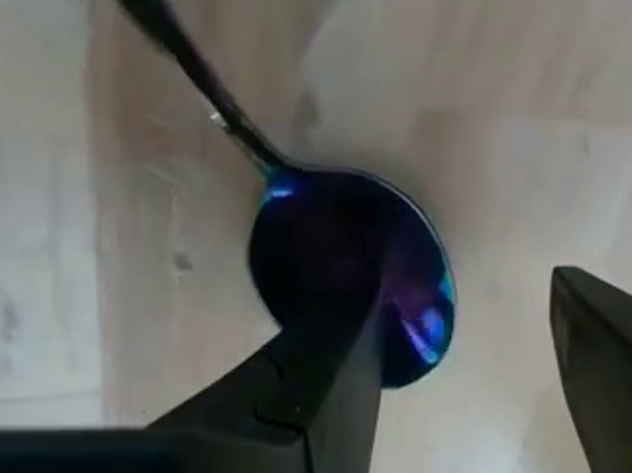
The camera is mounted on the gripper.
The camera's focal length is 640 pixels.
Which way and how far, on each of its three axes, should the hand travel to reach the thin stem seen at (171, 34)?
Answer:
Left: 4.0 cm, up: 4.5 cm and back: 1.3 cm.
